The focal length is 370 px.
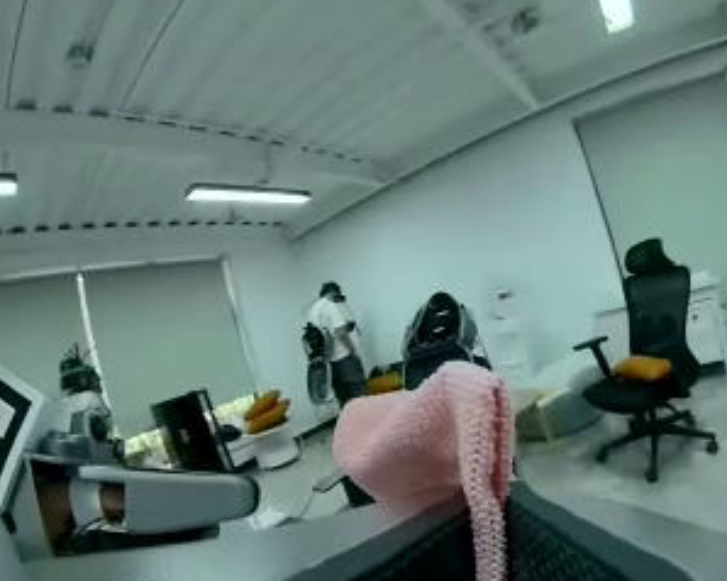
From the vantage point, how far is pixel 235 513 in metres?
0.20

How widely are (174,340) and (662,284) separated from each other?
4.45 metres

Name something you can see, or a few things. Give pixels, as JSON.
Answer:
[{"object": "pink cloth", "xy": [428, 452]}]

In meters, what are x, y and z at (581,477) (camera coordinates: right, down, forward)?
(1.117, 1.041, 1.610)

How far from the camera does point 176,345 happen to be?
4058 mm

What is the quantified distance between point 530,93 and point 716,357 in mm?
2670

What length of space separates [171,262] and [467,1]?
12.568 feet

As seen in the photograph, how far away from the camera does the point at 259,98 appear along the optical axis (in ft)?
8.31

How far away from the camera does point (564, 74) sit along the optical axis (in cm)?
264.8

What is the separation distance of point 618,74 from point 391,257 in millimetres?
3007

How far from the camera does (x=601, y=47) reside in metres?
2.27

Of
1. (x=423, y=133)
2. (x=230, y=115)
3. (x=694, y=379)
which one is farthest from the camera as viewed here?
(x=423, y=133)

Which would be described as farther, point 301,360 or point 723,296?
point 301,360

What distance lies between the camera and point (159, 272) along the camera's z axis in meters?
4.11

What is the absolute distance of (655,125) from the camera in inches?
94.02

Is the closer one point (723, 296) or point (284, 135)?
point (723, 296)

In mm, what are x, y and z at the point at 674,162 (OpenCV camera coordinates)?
(2559, -1173, 2297)

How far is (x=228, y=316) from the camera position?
4526mm
